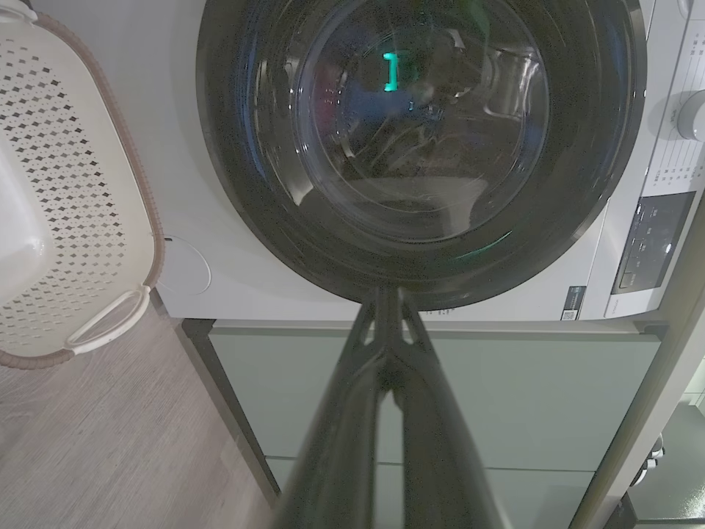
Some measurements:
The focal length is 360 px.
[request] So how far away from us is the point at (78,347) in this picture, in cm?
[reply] 38.4 centimeters
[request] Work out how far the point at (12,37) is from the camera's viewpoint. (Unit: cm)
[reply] 34.3 centimeters
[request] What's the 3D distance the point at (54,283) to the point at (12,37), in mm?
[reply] 268 millimeters
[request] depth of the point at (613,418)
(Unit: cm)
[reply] 61.9 centimeters
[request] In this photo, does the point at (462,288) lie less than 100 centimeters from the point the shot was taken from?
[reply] Yes
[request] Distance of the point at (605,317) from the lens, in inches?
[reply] 20.4 inches
